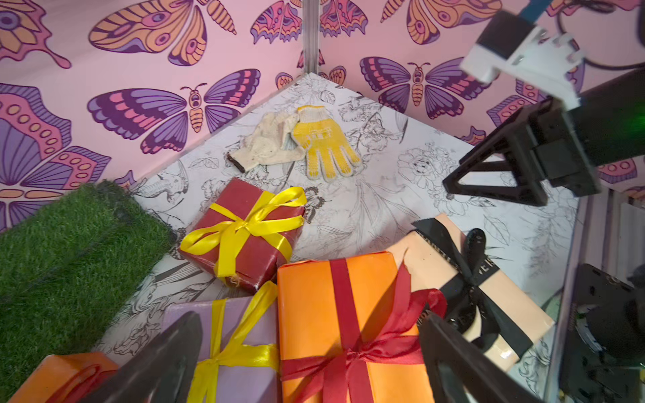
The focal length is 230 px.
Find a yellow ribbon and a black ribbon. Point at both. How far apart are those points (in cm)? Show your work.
Yellow ribbon: pixel (227, 234), depth ≈ 31.7 cm
Black ribbon: pixel (475, 267), depth ≈ 30.0 cm
Offset across the image ≈ 33.9 cm
Depth offset = 31.7 - 30.0 = 1.7 cm
Total distance = √(offset across the image² + depth offset²) = √(33.9² + 1.7²) = 33.9 cm
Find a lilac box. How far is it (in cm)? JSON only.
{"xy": [245, 384], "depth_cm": 22.6}
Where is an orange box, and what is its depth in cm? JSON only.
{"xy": [310, 328], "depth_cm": 23.0}
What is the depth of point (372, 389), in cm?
20.0
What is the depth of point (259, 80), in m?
0.628
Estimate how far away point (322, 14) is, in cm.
62.6
